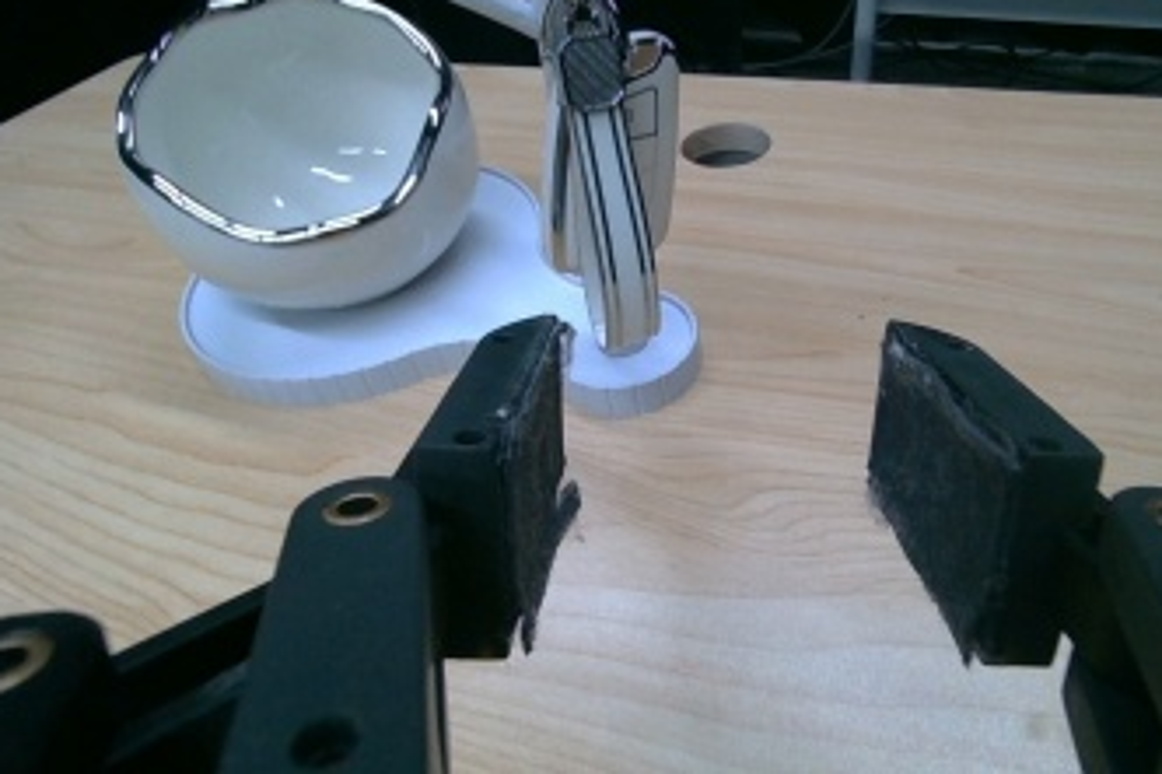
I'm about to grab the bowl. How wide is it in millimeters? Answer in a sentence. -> The bowl measures 126 mm across.
